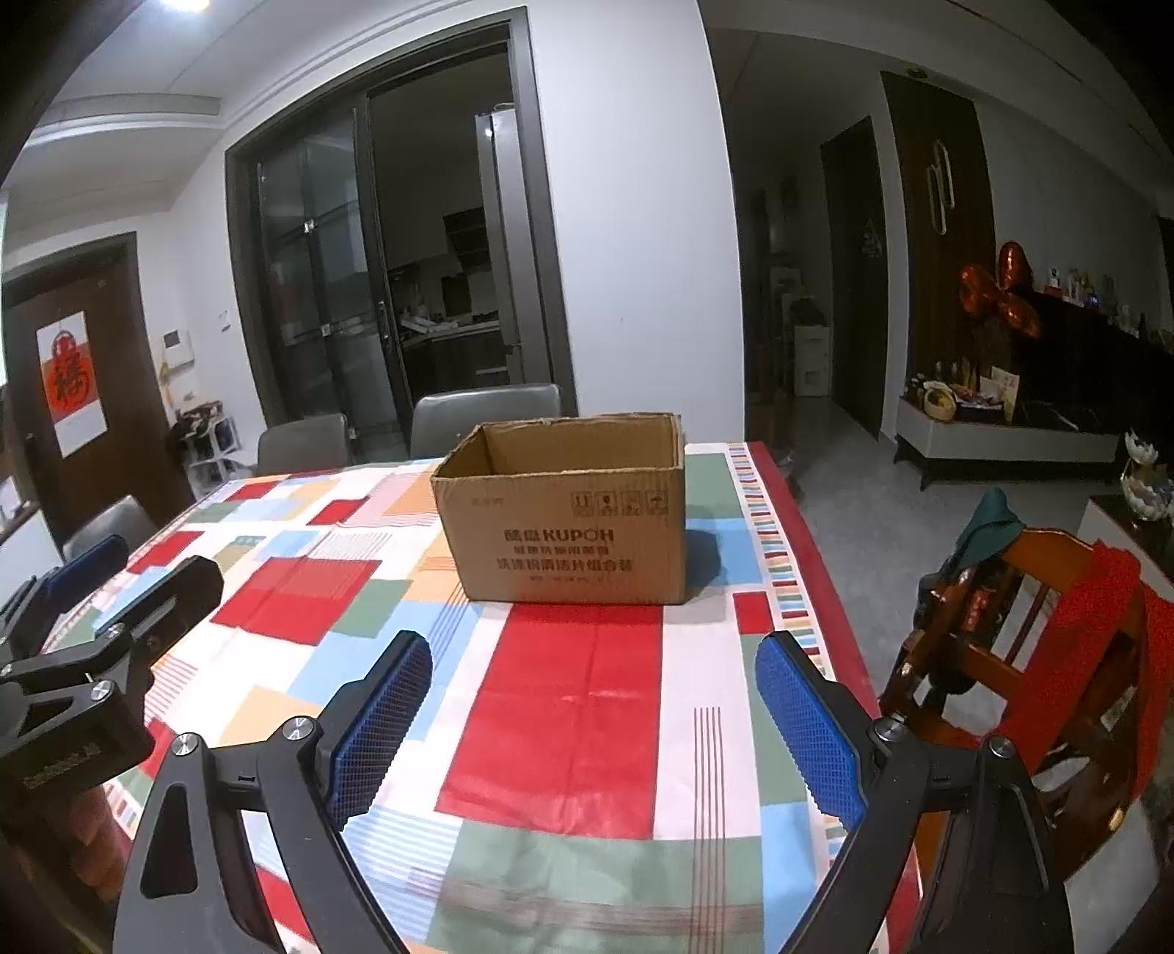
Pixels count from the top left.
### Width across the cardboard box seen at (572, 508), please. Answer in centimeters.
22.9 centimeters.

